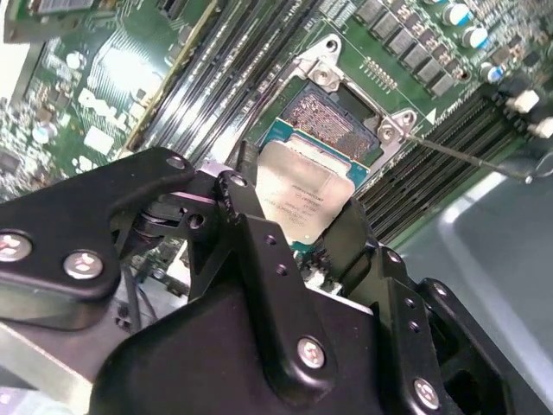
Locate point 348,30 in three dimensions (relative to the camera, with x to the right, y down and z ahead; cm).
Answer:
(3.5, -8.3, 16.1)

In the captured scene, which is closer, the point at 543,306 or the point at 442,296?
the point at 442,296

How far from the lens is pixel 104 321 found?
6.4cm

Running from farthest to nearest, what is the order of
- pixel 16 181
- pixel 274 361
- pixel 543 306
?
pixel 16 181 > pixel 543 306 > pixel 274 361

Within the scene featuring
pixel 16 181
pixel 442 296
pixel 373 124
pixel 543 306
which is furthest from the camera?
pixel 16 181

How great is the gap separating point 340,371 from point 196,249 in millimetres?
59

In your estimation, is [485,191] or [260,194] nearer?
[260,194]

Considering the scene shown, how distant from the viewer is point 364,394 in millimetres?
69

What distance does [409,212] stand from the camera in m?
0.21

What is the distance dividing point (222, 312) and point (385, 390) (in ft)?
0.12

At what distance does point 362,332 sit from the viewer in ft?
0.28

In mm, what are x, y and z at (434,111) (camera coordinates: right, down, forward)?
(85, -50, 182)

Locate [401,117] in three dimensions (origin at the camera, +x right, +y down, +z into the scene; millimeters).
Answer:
(67, -47, 182)

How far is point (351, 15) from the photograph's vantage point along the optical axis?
158 mm

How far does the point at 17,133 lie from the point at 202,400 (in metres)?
0.20

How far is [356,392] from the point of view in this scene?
68mm

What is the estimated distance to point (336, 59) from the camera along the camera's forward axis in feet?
0.55

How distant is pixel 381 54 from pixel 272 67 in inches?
2.12

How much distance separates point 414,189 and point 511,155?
0.185 feet

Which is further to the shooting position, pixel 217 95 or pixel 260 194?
pixel 217 95

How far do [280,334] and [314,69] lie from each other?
13.7 centimetres

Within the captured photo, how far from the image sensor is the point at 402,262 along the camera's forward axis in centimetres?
12.4

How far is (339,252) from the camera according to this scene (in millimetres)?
144
